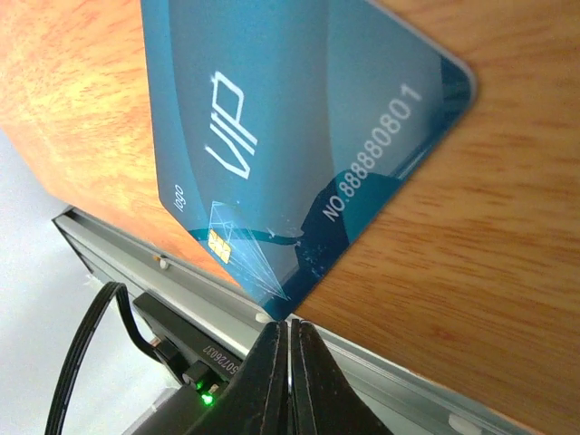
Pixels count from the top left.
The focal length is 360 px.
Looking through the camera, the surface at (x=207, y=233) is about 10 cm away.
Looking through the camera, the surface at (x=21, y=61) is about 13 cm away.
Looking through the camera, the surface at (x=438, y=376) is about 6 cm away.
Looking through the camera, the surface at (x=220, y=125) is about 7 cm away.
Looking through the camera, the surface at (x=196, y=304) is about 18 cm away.
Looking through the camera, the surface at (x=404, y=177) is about 4 cm away.
